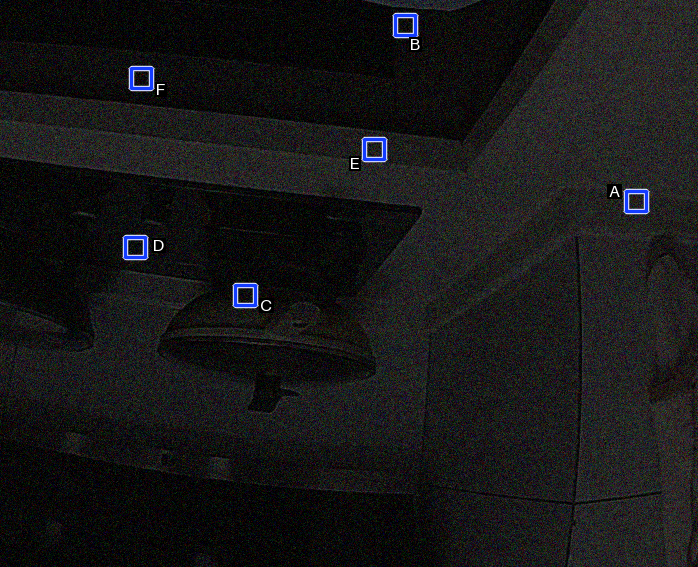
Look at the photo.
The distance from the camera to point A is 72 centimetres.
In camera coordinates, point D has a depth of 100 centimetres.
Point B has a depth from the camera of 75 centimetres.
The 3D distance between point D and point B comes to 56 centimetres.
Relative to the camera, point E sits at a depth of 68 centimetres.
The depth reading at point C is 85 centimetres.
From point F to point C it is 32 centimetres.
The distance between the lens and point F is 66 centimetres.
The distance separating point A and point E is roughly 33 centimetres.
